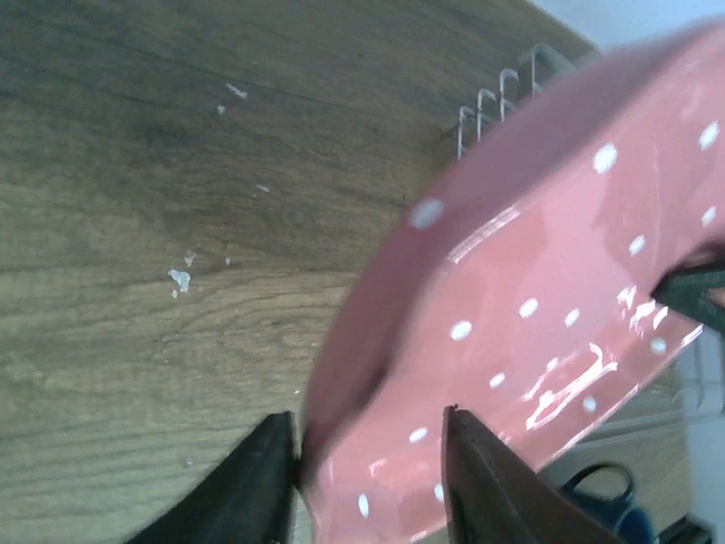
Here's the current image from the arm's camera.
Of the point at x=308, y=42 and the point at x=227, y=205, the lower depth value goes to the point at x=227, y=205.
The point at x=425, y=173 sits 41.6cm from the camera.
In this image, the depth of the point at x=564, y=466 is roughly 49.5cm.
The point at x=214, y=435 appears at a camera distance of 28.0cm.
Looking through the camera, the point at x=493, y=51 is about 50.2cm away.
